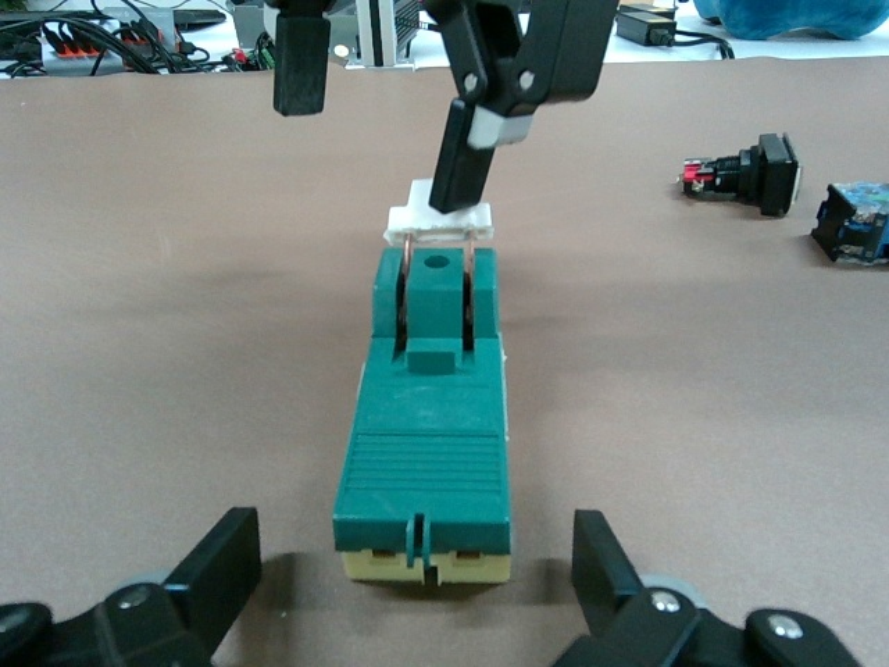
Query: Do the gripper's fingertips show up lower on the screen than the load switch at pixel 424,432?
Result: yes
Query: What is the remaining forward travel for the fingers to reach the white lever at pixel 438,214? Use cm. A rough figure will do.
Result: about 5 cm
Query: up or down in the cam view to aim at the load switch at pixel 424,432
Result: up
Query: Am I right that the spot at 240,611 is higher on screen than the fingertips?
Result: no
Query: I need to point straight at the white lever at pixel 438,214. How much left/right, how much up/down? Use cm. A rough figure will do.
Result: 1 cm to the right, then 11 cm up
